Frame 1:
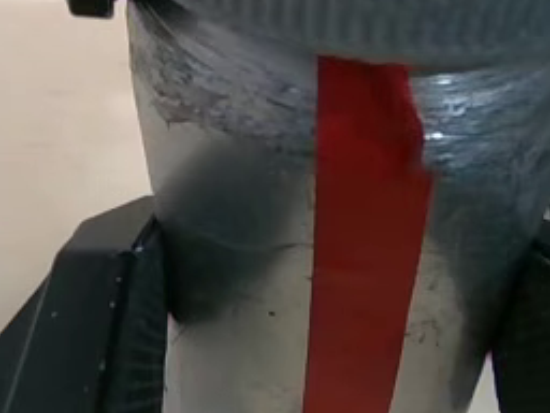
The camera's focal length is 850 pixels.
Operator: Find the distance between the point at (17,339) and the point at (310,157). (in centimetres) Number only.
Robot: 2.9
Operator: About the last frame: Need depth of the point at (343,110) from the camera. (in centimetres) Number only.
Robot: 6.6
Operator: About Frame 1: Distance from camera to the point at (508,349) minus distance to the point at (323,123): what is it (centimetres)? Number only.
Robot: 2.2
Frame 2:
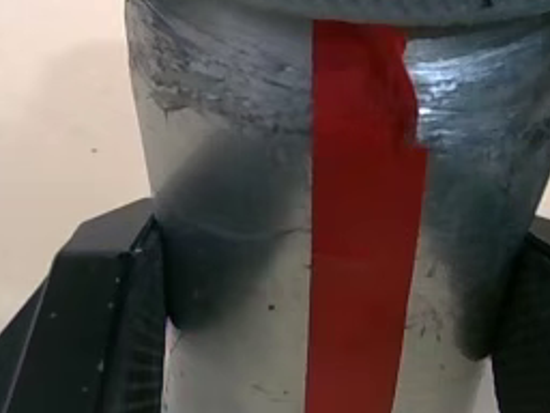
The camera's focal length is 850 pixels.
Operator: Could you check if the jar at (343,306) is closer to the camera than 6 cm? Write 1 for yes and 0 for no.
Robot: 0
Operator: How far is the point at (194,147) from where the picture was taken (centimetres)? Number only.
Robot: 7.2
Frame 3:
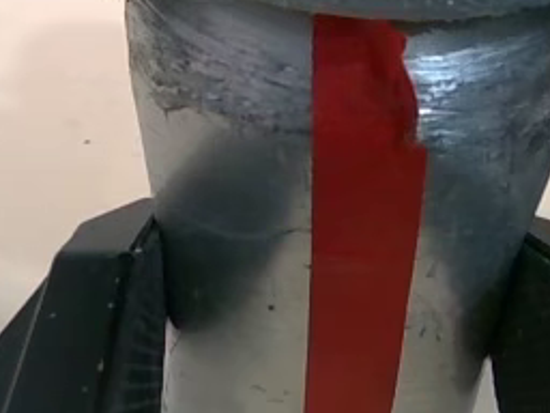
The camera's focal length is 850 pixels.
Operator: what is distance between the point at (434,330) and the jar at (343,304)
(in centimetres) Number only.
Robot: 1.1
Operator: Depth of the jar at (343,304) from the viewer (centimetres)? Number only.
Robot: 7.7
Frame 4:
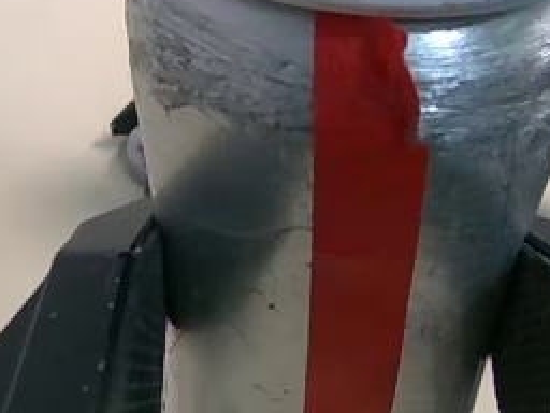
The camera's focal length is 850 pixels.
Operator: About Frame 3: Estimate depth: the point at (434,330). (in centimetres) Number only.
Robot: 8.1
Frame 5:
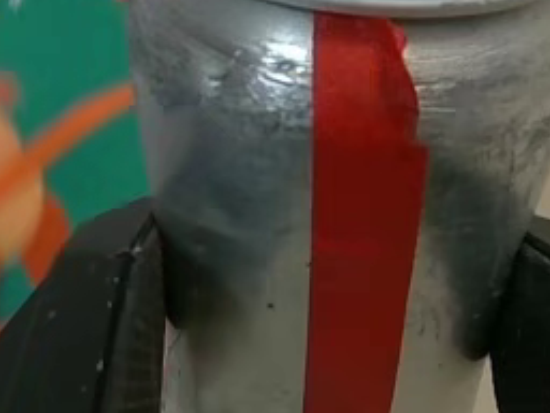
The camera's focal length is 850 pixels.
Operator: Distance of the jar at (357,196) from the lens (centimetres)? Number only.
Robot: 7.1
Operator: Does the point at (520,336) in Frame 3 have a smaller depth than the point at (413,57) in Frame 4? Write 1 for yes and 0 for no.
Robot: 0
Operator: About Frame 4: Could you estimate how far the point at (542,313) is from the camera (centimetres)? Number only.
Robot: 7.9
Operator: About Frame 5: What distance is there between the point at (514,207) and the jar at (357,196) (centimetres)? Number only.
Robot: 1.6
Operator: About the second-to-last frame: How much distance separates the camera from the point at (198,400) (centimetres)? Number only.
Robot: 9.1
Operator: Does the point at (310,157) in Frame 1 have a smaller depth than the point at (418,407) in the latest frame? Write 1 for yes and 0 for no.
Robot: 1
